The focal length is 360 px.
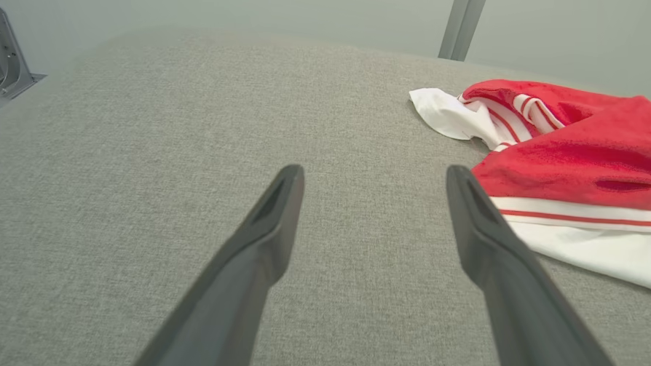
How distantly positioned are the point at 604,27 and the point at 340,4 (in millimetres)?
610

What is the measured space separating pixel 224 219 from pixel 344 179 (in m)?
0.088

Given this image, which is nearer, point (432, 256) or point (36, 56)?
point (432, 256)

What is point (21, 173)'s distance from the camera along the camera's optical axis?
257 millimetres

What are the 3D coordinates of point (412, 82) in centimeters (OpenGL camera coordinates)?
(9.9, 11.5, -39.2)

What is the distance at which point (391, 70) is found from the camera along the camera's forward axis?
41.4 centimetres

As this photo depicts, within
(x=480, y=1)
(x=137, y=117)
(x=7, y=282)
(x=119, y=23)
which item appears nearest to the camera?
(x=7, y=282)

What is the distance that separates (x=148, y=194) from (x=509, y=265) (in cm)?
23.6

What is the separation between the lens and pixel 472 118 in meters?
0.294

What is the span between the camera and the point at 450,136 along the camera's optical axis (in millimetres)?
314

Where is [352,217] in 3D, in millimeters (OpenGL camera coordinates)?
(19, -23, -245)

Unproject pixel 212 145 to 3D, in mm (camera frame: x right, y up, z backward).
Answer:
(-87, 30, -286)

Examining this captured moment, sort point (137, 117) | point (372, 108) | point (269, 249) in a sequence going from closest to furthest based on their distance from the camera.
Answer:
point (269, 249)
point (137, 117)
point (372, 108)

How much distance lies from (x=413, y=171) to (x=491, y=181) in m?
0.060

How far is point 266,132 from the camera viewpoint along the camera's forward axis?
11.84 inches

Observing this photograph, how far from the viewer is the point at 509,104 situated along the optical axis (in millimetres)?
290

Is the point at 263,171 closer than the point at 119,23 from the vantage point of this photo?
Yes

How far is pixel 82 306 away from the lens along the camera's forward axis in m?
0.199

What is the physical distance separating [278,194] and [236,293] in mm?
30

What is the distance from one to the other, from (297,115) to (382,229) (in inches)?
5.43

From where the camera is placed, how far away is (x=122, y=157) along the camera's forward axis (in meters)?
0.272

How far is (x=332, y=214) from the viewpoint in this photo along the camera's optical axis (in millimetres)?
246

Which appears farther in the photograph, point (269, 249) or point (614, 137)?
point (614, 137)
